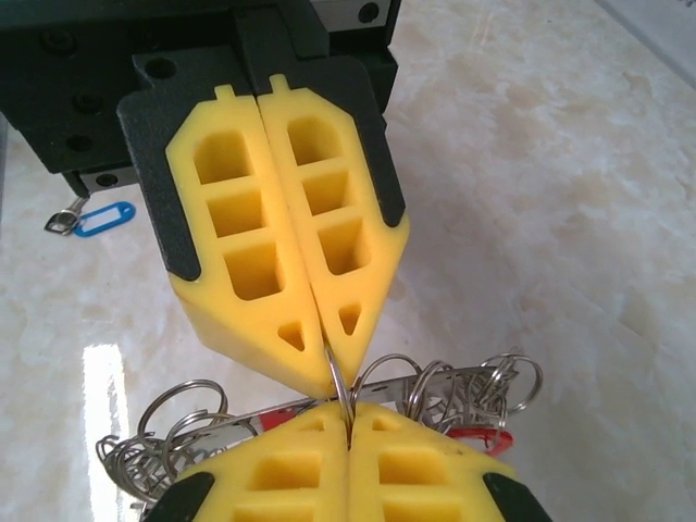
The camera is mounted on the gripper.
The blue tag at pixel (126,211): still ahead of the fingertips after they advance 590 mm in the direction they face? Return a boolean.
false
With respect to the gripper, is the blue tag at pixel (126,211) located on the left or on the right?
The blue tag at pixel (126,211)? left.
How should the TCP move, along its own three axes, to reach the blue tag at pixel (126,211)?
You'd move 183 mm to the left, 40 mm down and 268 mm forward.
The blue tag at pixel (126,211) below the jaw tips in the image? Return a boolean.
False.
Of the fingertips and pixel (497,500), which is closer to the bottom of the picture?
Pixel (497,500) is nearer the bottom of the picture than the fingertips.
